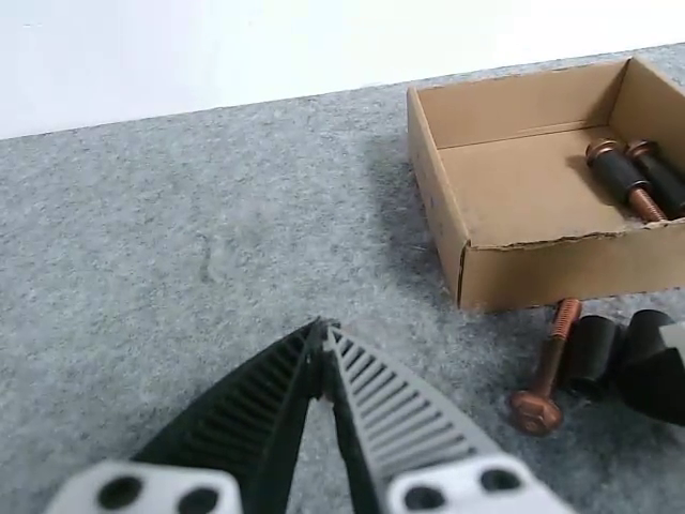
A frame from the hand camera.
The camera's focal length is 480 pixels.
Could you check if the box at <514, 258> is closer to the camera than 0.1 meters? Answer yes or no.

No

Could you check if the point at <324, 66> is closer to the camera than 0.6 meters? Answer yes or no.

Yes

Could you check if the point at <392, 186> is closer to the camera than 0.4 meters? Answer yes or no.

Yes

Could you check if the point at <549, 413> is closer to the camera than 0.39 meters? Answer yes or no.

Yes

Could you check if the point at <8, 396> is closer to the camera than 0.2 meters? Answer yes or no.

No

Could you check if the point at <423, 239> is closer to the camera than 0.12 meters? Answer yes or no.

No

